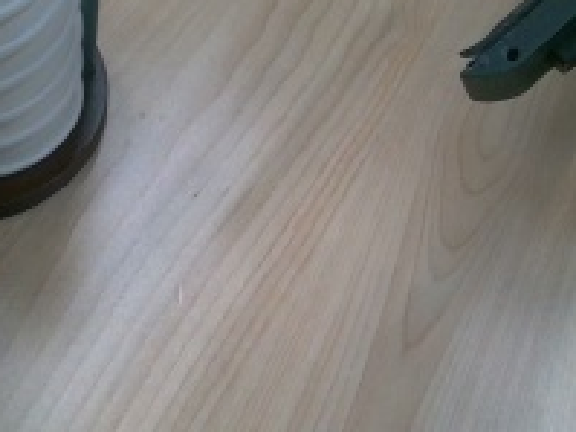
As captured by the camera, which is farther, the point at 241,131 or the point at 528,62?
the point at 241,131

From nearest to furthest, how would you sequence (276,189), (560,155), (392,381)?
(392,381)
(276,189)
(560,155)

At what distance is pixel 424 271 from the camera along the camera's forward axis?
24.7 cm

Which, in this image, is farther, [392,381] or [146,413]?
[392,381]

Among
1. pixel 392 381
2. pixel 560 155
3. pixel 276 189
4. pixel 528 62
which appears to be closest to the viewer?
pixel 528 62

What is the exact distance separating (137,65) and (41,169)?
70mm

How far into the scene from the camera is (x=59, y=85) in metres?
0.199

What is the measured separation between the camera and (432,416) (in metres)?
0.221

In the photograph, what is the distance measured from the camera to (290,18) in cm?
29.4

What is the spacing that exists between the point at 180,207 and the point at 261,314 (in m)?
0.050

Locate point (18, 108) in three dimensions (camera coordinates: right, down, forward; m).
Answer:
(-0.083, -0.033, 0.187)

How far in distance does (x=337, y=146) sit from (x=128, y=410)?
135 millimetres

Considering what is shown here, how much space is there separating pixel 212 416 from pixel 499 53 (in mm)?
135

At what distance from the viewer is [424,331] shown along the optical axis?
9.24 inches

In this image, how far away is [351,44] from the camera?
11.61 inches

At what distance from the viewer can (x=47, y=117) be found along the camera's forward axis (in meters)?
0.202

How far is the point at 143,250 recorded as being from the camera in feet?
0.728

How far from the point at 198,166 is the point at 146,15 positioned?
80mm

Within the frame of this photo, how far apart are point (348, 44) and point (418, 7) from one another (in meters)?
0.048

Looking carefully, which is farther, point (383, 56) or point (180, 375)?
point (383, 56)

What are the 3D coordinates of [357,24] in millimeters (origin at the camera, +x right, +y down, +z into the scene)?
(32, -90, 302)

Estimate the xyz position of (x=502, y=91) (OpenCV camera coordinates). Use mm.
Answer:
(53, -31, 165)

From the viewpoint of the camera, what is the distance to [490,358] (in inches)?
9.31
